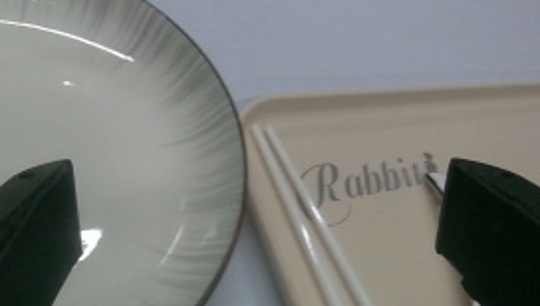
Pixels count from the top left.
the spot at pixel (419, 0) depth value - 14.7 in
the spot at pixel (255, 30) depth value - 10.3 in
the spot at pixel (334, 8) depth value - 12.3 in
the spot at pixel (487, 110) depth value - 12.5 in
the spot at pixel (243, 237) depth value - 7.2 in
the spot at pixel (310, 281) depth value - 7.3 in
